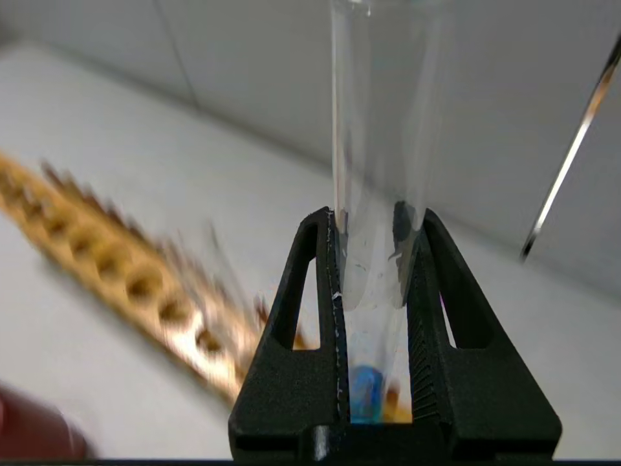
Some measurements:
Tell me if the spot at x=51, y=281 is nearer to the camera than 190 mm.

No

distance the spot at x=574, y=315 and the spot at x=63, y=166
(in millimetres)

~524 mm

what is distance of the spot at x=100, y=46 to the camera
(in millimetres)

~553 mm

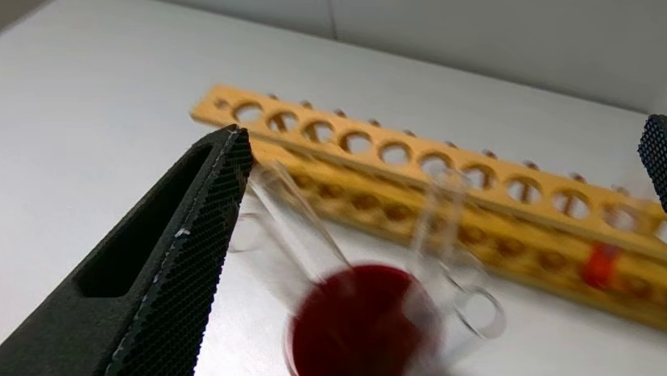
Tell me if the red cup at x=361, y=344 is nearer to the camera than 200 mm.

No

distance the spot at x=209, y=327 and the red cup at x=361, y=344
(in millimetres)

~127 mm

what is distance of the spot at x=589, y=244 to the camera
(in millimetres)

~362 mm

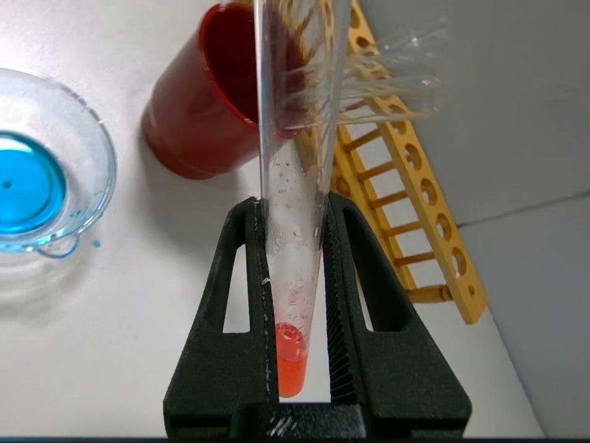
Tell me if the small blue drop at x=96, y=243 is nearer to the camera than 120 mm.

No

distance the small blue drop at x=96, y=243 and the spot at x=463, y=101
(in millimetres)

~424 mm

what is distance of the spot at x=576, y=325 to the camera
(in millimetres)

~478 mm

